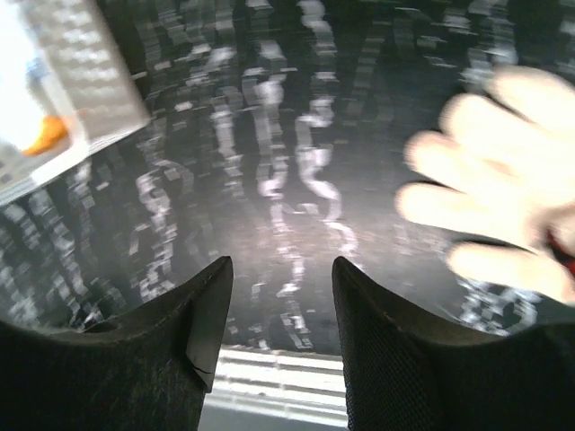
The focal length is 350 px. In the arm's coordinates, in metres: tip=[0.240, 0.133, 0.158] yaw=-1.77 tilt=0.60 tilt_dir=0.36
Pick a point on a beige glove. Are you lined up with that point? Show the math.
Beige glove: pixel (506, 162)
Where the gripper would land, going straight down: (348, 181)
Error right in the picture ≈ 0.105 m
Error up in the picture ≈ 0.025 m
Picture right, in the arm's axes = (cos(yaw), sin(yaw)) = (cos(-1.77), sin(-1.77)) = (-0.198, -0.980)
Picture up, in the arm's axes = (-sin(yaw), cos(yaw)) = (0.980, -0.198)
Move = error right · picture right + error up · picture up = 0.105 · (-0.198, -0.980) + 0.025 · (0.980, -0.198) = (0.004, -0.108) m
Target = tip + move = (0.240, 0.133) + (0.004, -0.108) = (0.244, 0.025) m
Distance to move = √(0.004² + (-0.108)²) = 0.108 m
Lined up (within 0.02 m)? 0.108 ≥ 0.02, so no
